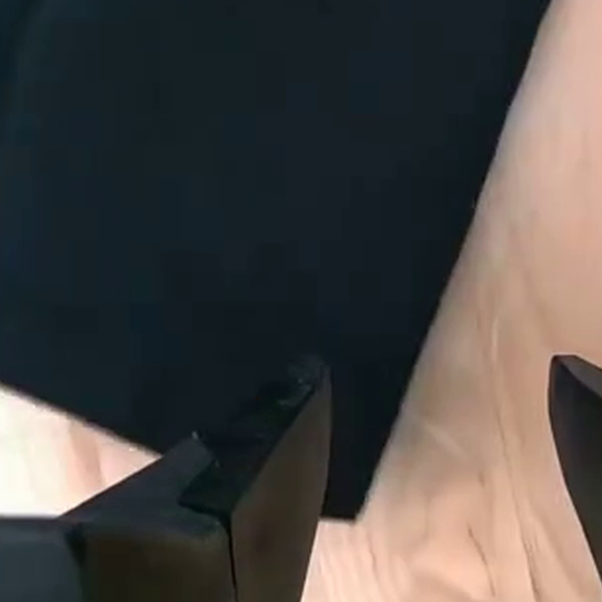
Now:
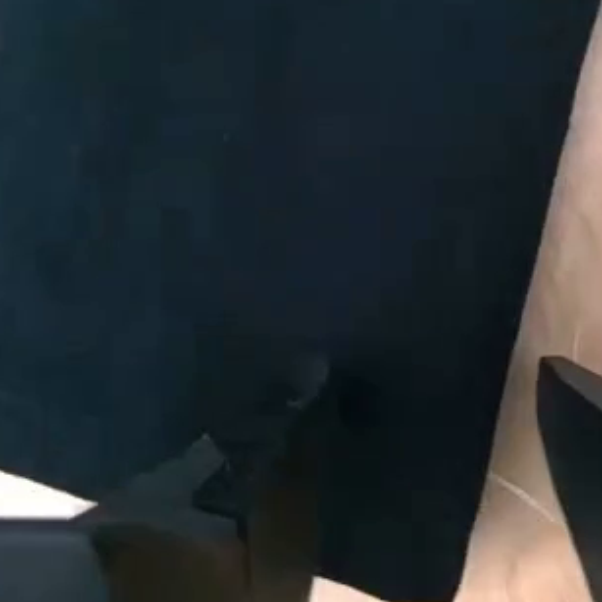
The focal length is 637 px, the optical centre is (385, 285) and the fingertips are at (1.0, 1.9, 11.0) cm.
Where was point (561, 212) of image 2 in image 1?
[494, 217]
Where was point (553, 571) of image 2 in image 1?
[462, 500]
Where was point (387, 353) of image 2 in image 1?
[344, 312]
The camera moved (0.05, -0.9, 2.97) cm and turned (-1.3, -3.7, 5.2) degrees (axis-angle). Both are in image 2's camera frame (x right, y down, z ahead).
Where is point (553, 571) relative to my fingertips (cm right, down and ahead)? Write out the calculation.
Match in image 1: (462, 500)
Lens distortion: small
With the camera's turn undone = (462, 500) rotated by (1.3, 3.7, -5.2) degrees = (522, 477)
Shift in y = 477 - 571 = -94 px
Pixels from centre = 477 - 285 = 192 px
Depth = (focal length × move down - pixels from centre × move ahead) / shift = (637 × (-0.9) - 192 × 2.97) / (-94) = (-573.3 - 570.24) / (-94) = -1143.54 / (-94) = 12.2 cm
Right of the camera = (x - centre x) × depth / focal length = (553 - 385) × 12.2 / 637 = 3.2 cm
Down from the camera = (y - centre y) × depth / focal length = (571 - 285) × 12.2 / 637 = 5.5 cm
Offset = (right, down, depth) - fingertips = (3.2, 5.5, 12.2) - (1.0, 1.9, 11.0) = (2.2, 3.6, 1.2) cm
Between the fingers? no
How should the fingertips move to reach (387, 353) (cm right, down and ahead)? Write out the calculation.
Match in image 1: (344, 312)
Lens distortion: small
With the camera's turn undone = (344, 312) rotated by (1.3, 3.7, -5.2) degrees = (387, 299)
Shift in y = 299 - 353 = -54 px
Pixels from centre = 299 - 285 = 14 px
Depth = (focal length × move down - pixels from centre × move ahead) / shift = (637 × (-0.9) - 14 × 2.97) / (-54) = (-573.3 - 41.58) / (-54) = -614.88 / (-54) = 11.4 cm
Right of the camera = (x - centre x) × depth / focal length = (387 - 385) × 11.4 / 637 = 0.0 cm
Down from the camera = (y - centre y) × depth / focal length = (353 - 285) × 11.4 / 637 = 1.2 cm
Offset = (right, down, depth) - fingertips = (0.0, 1.2, 11.4) - (1.0, 1.9, 11.0) = (-1.0, -0.7, 0.4) cm
Between the fingers? maybe
